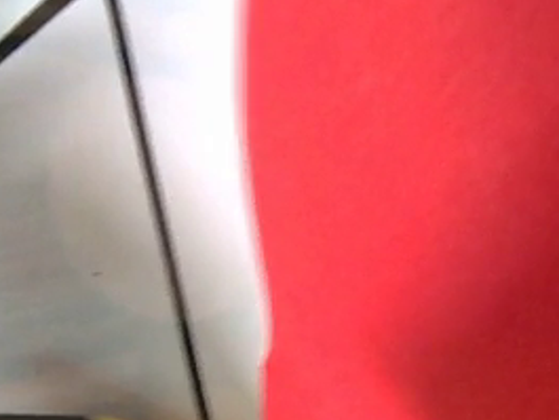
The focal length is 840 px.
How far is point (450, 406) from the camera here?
8.6 centimetres

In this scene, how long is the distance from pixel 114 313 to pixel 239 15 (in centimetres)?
6.4

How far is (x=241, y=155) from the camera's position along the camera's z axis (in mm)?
120

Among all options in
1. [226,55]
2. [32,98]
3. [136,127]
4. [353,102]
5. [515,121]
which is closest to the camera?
[515,121]

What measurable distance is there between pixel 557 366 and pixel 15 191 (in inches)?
5.26

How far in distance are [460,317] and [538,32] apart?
29 millimetres

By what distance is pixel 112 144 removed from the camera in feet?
0.487

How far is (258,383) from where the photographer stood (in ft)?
0.406

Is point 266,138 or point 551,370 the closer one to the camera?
point 551,370

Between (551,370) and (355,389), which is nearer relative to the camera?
(551,370)

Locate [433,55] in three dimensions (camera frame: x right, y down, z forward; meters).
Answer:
(0.016, -0.016, 0.086)

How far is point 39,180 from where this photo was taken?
0.174 meters

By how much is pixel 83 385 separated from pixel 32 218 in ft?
0.114

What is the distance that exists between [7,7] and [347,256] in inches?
4.06

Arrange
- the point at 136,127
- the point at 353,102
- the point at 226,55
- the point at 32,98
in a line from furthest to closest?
the point at 32,98 → the point at 136,127 → the point at 226,55 → the point at 353,102

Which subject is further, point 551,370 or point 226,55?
point 226,55

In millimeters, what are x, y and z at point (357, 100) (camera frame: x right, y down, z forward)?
(9, -12, 97)

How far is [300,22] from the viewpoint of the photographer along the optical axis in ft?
0.342

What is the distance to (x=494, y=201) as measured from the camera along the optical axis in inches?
3.13

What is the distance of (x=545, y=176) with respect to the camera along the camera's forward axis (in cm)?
7.5

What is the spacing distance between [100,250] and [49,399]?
47 mm

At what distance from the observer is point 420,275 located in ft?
0.289

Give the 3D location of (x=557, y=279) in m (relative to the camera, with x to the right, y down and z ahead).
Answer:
(0.026, 0.006, 0.075)
